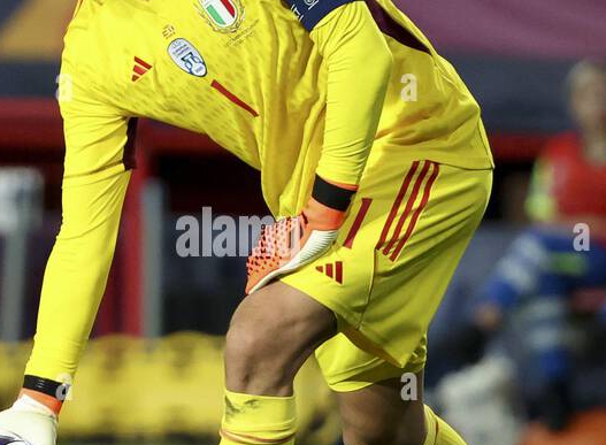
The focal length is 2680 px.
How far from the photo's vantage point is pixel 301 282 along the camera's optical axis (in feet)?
21.6

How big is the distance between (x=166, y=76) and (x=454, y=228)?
85cm

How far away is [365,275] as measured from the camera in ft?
21.8

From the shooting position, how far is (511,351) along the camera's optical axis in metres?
16.6

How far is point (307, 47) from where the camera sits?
6.75 meters

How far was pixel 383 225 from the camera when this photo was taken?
6755mm

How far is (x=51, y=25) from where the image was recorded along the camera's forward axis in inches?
724

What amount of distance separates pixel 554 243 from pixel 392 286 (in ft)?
30.8

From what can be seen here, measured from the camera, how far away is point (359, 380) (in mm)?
6884

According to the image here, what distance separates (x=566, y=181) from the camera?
16047 mm

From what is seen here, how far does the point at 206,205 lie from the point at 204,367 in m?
3.35

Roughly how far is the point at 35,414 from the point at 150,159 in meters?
12.2

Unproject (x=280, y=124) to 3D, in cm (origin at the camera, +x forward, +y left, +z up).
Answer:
(681, 6, 25)

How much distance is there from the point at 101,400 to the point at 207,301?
3.58 ft

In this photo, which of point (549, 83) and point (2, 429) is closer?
point (2, 429)

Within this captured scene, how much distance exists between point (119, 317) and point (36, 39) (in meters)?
1.99

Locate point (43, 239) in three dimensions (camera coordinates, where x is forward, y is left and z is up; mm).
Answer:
(18746, 1820, -120)

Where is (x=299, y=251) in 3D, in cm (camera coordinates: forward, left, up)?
(647, 1, -7)

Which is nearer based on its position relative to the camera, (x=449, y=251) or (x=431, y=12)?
(x=449, y=251)

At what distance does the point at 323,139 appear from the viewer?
21.9ft

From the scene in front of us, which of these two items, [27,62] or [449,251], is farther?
[27,62]
